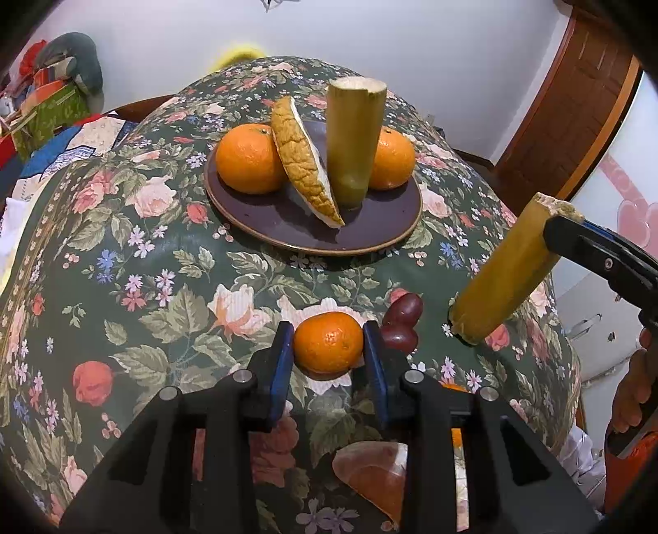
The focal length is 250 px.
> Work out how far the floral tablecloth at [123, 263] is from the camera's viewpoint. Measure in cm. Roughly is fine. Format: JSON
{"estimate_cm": 13}
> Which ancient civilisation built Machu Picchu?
The Inca
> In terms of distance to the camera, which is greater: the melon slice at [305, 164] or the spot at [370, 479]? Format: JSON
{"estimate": "melon slice"}
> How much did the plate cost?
The photo can't show what the plate cost, so I can't tell.
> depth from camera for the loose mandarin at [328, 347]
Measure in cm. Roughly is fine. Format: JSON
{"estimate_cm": 10}
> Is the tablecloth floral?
Yes, it is.
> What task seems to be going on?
Grippers seem to be moving fruit and other food items on or off a plate.
